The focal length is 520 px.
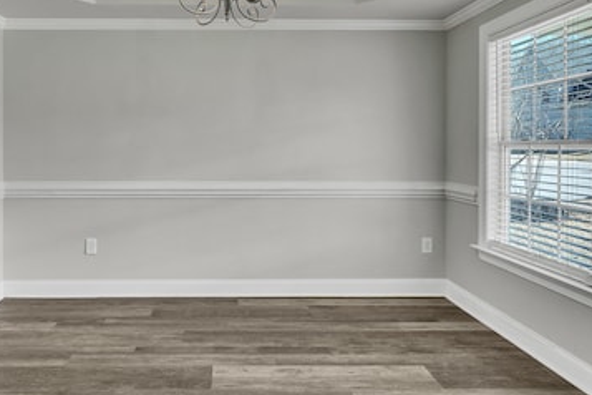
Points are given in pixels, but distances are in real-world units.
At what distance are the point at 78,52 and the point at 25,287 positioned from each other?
6.83 ft

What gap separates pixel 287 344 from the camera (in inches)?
140

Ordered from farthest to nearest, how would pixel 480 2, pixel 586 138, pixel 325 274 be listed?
pixel 325 274 → pixel 480 2 → pixel 586 138

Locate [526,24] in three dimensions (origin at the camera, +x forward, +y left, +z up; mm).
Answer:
(3465, -1460, 1126)

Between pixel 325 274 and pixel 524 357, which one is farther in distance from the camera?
pixel 325 274

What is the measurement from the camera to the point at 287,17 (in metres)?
4.29

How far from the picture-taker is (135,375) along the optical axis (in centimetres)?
299

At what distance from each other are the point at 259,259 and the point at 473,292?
1718 mm

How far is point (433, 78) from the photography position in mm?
4642

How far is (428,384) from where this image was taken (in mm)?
3087

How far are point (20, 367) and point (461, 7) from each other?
4.05 meters

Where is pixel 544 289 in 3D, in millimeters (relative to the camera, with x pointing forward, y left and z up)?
(3420, -1480, -541)

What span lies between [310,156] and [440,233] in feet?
4.35

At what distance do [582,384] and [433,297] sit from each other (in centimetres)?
168

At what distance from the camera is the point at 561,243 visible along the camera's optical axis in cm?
332

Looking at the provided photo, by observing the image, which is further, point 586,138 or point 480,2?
point 480,2

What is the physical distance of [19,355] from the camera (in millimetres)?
3155

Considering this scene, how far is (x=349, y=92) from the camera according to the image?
454cm

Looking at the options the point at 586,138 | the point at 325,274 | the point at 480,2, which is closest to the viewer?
the point at 586,138

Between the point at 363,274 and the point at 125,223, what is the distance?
2132 mm

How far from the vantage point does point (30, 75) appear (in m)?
4.12

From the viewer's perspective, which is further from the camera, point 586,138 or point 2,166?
point 2,166

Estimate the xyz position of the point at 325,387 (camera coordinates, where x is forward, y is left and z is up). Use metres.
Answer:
(2.98, -0.14, -1.03)
